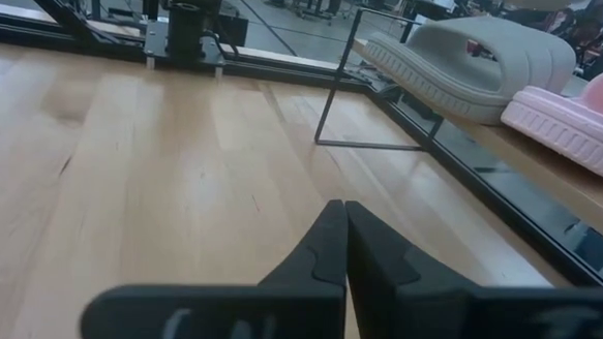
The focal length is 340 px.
Query: how far away is point <299, 7> from the camera in this shot
(Unit: cm) Round it. Answer in JSON.
Result: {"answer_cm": 481}
Query: At what distance from the camera does point <409, 57> appear? (Unit: cm) Round it. Answer in JSON.
Result: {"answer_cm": 23}
Query: Of point <348, 181> and point <432, 242>, which one is farther from the camera? Answer in JSON.
Result: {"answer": "point <348, 181>"}
Query: Report the depth value at point <91, 85>. (Unit: cm) Round it. Answer in JSON.
Result: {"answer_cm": 43}
Query: Give the depth of point <92, 103> relative to the camera. (Unit: cm) Round it. Answer in JSON.
Result: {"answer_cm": 40}
